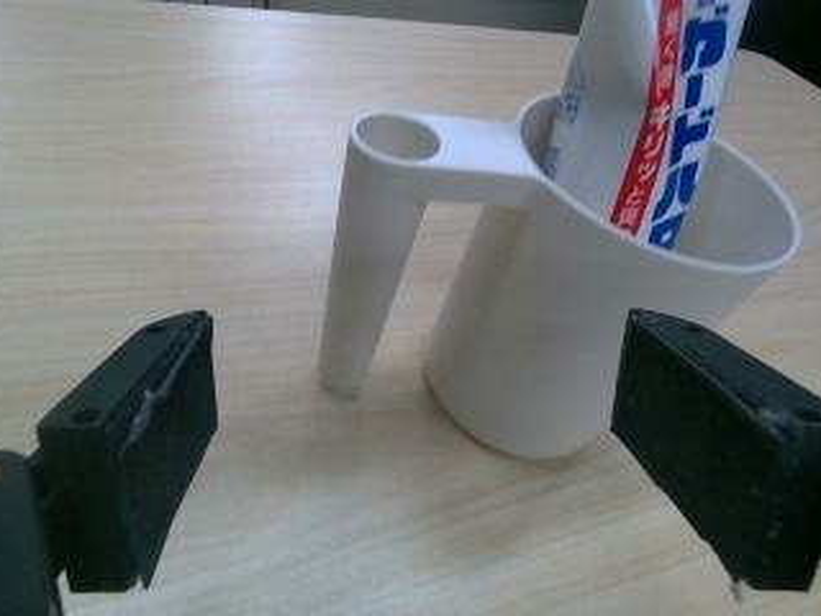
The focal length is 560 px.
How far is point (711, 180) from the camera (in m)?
0.161
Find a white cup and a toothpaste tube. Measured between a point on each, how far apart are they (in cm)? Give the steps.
White cup: pixel (555, 273), depth ≈ 13.4 cm
Toothpaste tube: pixel (650, 65), depth ≈ 12.3 cm
Difference in the image plane ≈ 4.9 cm
Depth difference = 13.4 - 12.3 = 1.1 cm
Total distance = √(difference in the image plane² + depth difference²) = √(4.9² + 1.1²) = 5.0 cm
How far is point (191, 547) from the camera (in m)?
0.153
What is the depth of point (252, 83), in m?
0.327
